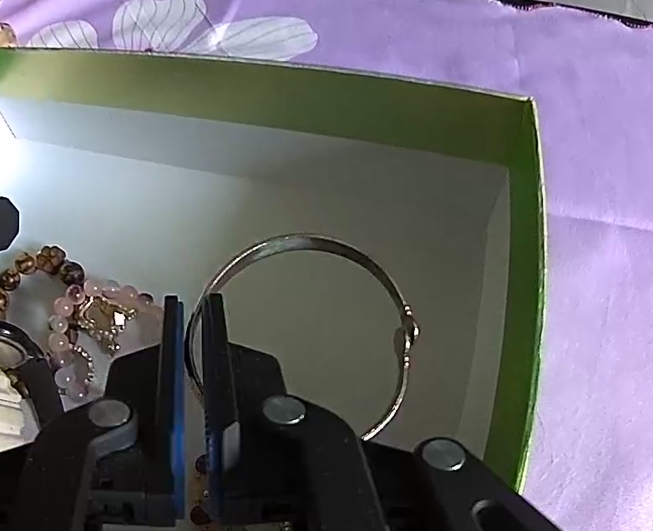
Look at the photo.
I want to know how far the point at (213, 358) is from the camera. No need to be exact. Spell it out.
Answer: Ten centimetres.
what depth is the point at (82, 393) at
No need to be exact. Spell it out.
Answer: Eighteen centimetres.
The point at (86, 49): less than 10 centimetres from camera?
Answer: No.
